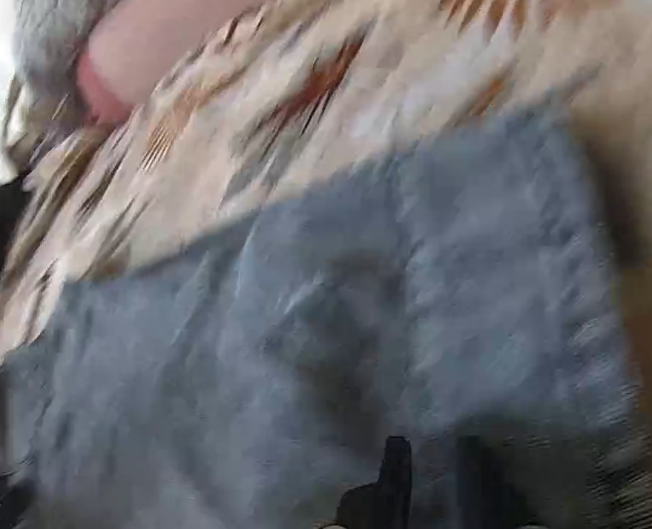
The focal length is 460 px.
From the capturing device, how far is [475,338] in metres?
0.12

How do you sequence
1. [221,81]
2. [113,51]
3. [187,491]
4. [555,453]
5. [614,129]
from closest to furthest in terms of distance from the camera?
[555,453]
[614,129]
[187,491]
[221,81]
[113,51]

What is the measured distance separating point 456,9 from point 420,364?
0.815 feet

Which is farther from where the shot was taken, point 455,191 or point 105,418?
point 105,418

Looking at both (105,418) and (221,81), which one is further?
(221,81)

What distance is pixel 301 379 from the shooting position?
0.496ft

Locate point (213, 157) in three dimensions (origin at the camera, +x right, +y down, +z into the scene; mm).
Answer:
(-92, -86, 353)

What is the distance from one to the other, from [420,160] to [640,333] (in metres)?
0.10

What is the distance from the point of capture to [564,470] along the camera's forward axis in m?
0.09

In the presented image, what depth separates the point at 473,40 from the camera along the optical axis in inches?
9.13

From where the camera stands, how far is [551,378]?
102 mm

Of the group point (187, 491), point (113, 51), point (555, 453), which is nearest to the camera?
point (555, 453)

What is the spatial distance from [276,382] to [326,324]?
0.03 metres

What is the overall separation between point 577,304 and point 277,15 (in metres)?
0.51

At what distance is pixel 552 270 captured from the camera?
114mm

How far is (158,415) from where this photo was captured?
0.706ft

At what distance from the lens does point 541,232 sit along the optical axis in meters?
0.12

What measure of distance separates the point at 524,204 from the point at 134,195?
1.333 ft

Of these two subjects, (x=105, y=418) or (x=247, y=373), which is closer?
(x=247, y=373)

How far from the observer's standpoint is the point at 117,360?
274mm

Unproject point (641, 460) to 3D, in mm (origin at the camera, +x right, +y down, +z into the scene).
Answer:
(71, 44, 78)

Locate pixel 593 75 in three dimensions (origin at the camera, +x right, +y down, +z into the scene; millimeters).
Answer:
(113, -90, 167)

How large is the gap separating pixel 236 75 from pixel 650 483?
1.488 feet
